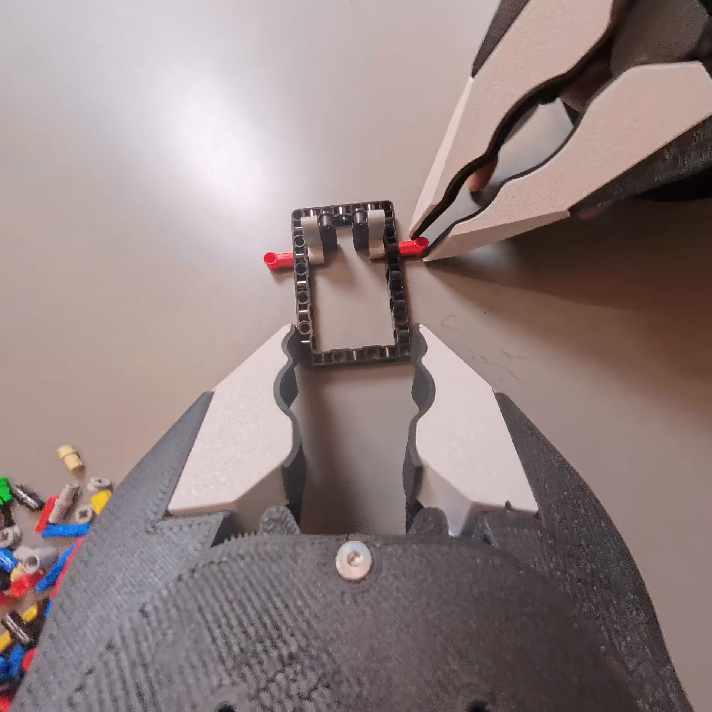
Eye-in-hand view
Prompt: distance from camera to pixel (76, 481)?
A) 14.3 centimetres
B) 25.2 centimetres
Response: A

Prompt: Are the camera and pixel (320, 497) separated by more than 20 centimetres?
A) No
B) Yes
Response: A

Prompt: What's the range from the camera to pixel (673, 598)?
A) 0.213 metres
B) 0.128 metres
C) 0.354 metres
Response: B

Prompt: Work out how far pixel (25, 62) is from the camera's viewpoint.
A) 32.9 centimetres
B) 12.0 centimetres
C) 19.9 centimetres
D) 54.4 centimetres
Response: C

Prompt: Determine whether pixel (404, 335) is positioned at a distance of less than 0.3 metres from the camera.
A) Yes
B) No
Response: A

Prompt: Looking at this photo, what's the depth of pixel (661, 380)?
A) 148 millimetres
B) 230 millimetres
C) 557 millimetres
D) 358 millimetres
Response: A

